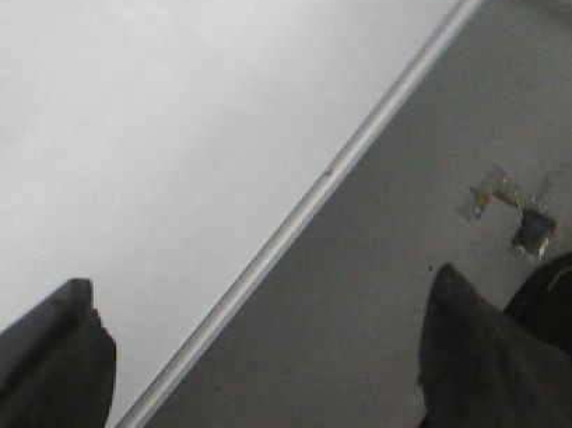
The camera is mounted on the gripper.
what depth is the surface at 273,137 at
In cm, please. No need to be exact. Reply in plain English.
About 39 cm.

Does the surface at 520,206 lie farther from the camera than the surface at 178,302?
yes

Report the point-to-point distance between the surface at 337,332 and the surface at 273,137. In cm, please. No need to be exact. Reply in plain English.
Approximately 73 cm.

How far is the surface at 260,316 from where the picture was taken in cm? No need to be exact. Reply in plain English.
109 cm from the camera.

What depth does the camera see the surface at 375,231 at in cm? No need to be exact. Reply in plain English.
The camera is 110 cm from the surface at 375,231.

